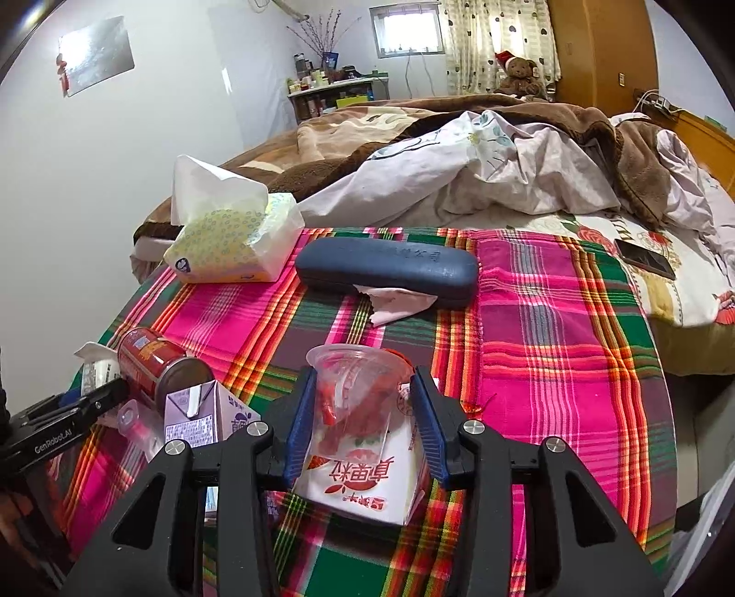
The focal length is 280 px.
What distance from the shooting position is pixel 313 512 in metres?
0.118

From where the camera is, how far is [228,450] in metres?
0.065

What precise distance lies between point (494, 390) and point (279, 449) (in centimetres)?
12.7

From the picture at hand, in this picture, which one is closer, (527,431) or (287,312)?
(527,431)

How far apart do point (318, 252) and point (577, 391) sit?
0.217 m

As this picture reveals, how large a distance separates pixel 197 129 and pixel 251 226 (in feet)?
4.905

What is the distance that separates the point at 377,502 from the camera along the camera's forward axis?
0.299ft

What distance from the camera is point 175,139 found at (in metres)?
1.032

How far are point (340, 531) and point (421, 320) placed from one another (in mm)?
144

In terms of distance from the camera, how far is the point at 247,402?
0.563 feet

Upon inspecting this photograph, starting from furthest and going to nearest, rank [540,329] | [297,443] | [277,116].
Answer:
[277,116] > [540,329] > [297,443]

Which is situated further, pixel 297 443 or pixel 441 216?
pixel 441 216

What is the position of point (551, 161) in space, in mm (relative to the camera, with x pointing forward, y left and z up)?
(426, -391, 293)

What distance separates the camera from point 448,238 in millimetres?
248

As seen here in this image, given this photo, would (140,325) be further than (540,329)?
Yes

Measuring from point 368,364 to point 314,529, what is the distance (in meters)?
0.094

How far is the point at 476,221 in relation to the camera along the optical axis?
462 millimetres

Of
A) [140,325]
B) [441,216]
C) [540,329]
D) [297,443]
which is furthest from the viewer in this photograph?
[441,216]

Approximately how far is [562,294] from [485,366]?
10.1cm

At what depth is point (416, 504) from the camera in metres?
0.096

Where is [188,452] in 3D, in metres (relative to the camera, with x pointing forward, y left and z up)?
(0.062, 0.049, -0.042)

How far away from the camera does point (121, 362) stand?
15.6 cm

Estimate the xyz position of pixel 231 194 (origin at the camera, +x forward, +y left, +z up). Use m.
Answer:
(0.223, 0.116, 0.100)
